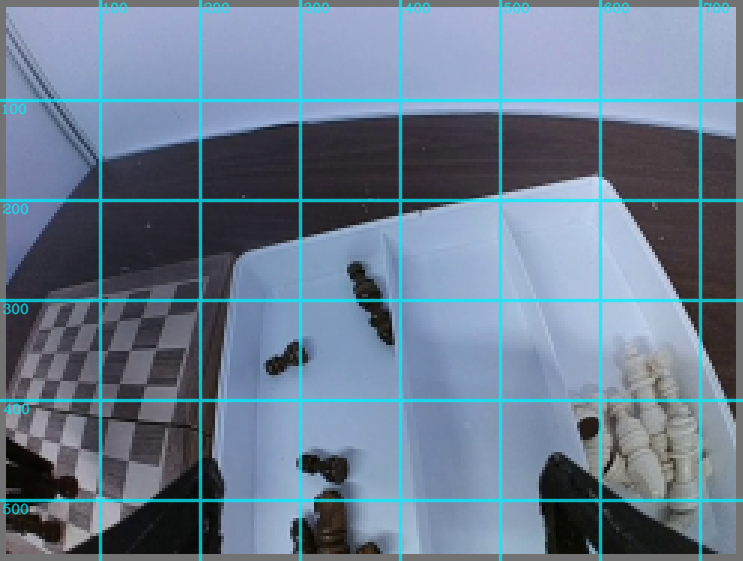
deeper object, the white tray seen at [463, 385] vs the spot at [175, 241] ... spot at [175, 241]
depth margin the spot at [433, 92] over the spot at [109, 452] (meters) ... 0.197
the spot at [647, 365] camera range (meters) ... 0.174
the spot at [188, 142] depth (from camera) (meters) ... 0.529
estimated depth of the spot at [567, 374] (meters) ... 0.199
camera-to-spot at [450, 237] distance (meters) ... 0.265
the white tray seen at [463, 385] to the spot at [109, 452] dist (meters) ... 0.247
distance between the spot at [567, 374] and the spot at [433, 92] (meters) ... 0.341
